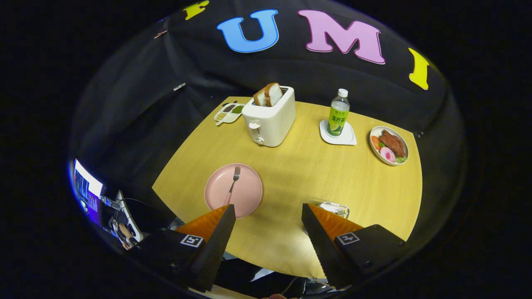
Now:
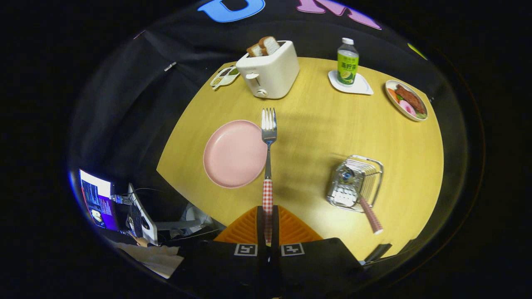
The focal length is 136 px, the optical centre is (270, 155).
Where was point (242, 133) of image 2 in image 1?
[240, 175]
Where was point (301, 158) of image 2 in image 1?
[286, 200]
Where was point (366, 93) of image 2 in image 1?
[350, 144]
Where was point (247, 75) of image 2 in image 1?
[250, 124]
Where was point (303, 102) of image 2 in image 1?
[294, 152]
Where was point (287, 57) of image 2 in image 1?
[286, 109]
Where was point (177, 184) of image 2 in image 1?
[173, 207]
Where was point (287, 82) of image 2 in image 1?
[283, 132]
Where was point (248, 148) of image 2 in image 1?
[243, 188]
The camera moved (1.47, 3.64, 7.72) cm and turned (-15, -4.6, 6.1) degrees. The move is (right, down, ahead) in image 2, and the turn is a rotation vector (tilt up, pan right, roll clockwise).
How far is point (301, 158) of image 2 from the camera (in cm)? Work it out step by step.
In image 1: (286, 200)
Lens distortion: too large to triangulate
Depth ≈ 32.4 cm
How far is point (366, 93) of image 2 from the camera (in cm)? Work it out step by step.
In image 1: (350, 144)
Lens distortion: too large to triangulate
Depth ≈ 30.5 cm
